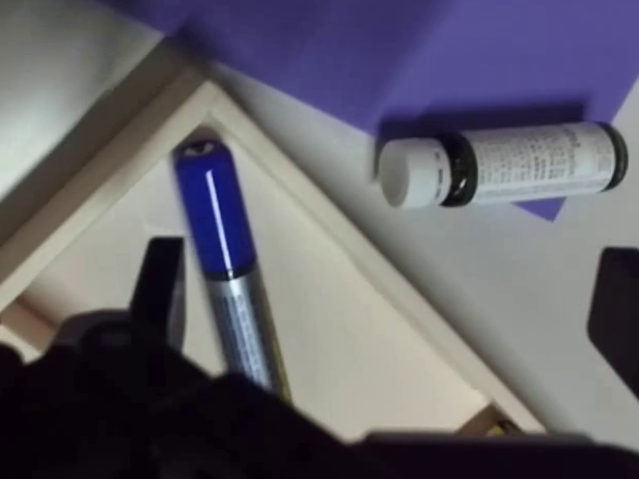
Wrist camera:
measured depth of the white vial (millimeters): 232
the white vial_width (millimeters): 24
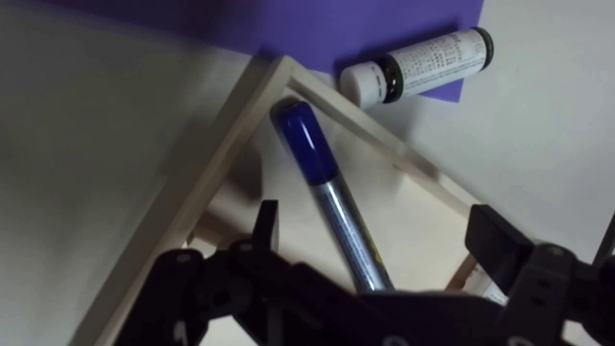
measured depth of the blue-capped silver marker (millimeters): 176
the white-labelled bottle_width (millimeters): 23
